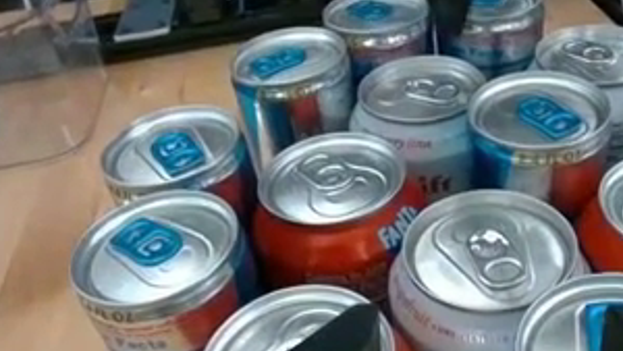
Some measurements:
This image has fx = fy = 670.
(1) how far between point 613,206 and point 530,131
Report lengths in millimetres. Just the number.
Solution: 39
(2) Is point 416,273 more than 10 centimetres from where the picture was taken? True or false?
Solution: True.
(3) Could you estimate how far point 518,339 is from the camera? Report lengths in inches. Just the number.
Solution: 6.2
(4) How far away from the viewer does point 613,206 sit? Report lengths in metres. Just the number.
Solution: 0.211
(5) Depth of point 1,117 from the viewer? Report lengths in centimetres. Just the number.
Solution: 50.7
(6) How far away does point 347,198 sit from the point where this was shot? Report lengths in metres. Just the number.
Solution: 0.232
